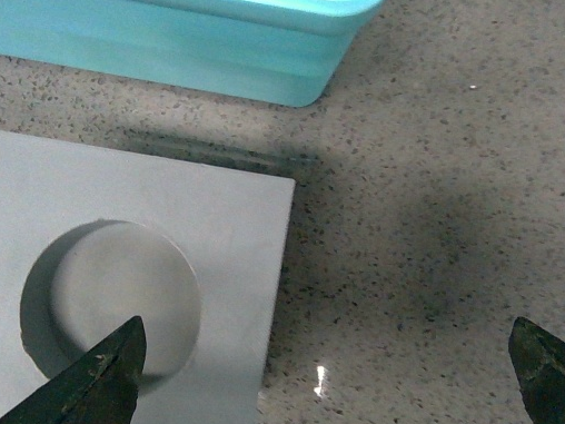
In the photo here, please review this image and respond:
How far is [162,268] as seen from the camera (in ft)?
0.45

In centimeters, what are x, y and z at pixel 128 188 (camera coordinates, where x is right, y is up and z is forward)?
(-4.4, 0.7, 12.6)

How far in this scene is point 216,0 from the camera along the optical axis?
0.11 meters

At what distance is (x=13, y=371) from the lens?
0.12 metres

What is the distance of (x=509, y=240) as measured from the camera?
0.20 meters

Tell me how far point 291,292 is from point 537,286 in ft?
0.37

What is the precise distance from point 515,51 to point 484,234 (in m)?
0.09

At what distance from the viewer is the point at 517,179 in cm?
20.6

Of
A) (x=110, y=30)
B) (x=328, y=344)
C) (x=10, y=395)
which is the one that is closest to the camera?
(x=10, y=395)

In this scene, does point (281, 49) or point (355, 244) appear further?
point (355, 244)

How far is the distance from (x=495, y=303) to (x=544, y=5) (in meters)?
0.14

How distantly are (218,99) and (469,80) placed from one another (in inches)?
4.63

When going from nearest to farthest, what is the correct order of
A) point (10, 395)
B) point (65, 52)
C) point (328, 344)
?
point (10, 395)
point (65, 52)
point (328, 344)

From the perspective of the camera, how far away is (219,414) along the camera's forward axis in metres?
0.12

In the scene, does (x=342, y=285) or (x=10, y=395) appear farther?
(x=342, y=285)

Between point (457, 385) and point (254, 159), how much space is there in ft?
0.45

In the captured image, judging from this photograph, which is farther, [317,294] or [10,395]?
[317,294]

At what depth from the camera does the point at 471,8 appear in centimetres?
21.2

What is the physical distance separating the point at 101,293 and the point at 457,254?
0.498 ft

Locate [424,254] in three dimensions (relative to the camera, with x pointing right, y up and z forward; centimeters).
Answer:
(6.5, -1.9, 20.2)

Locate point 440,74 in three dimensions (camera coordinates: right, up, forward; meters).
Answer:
(0.074, 0.064, 0.208)

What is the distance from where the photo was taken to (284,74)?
15.6 centimetres

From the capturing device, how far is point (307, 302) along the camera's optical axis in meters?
0.20
